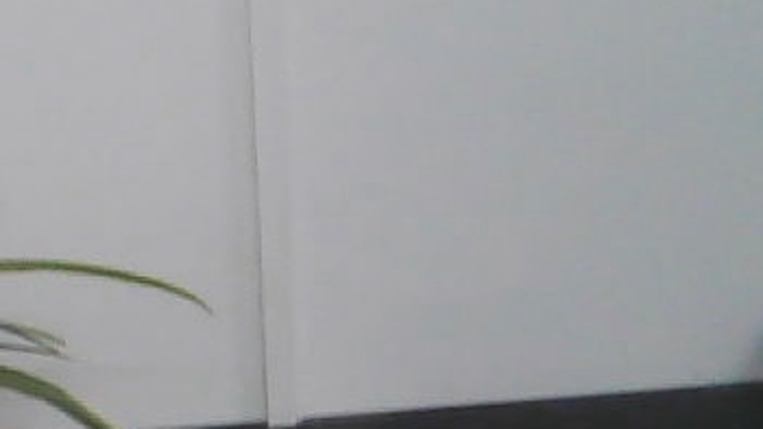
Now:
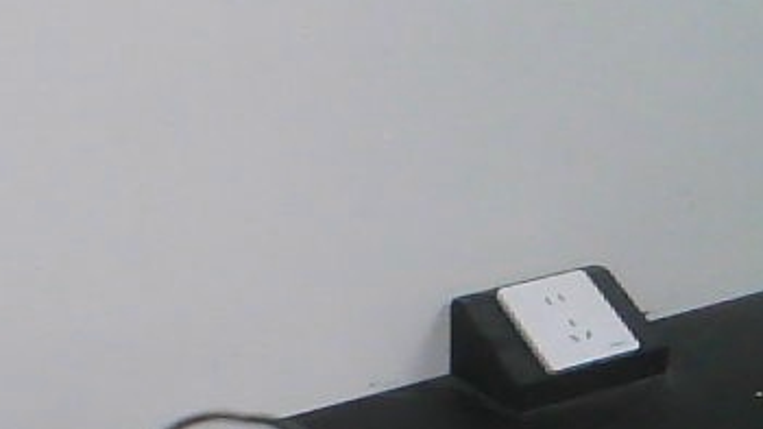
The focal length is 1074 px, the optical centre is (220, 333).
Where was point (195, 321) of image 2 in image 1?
[531, 290]
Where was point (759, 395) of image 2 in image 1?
out of view
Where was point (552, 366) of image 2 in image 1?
out of view
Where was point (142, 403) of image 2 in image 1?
[473, 359]
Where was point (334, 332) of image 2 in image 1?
[664, 320]
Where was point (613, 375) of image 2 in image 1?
out of view
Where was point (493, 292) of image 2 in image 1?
out of view
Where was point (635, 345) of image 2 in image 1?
out of view
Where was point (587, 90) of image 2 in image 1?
out of view
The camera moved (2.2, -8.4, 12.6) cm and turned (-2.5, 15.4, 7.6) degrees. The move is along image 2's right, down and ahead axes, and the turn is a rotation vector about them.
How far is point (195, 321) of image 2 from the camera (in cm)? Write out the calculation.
Match in image 1: (531, 290)
Lens distortion: small
With the camera's turn undone = (531, 290) rotated by (2.5, -15.4, -7.6) degrees = (224, 225)
Disparity in y = 225 - 321 = -96 px
Pixels from centre = 225 - 333 = -108 px
Depth = (focal length · move down - pixels from centre · move ahead) / disparity = (1074 · (-8.4) - (-108) · 12.6) / (-96) = (-9021.6 - (-1360.8)) / (-96) = -7660.8 / (-96) = 79.8 cm
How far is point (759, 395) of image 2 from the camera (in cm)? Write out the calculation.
Match in image 1: out of view, so can't triangulate
Estimated depth ≈ 83.5 cm
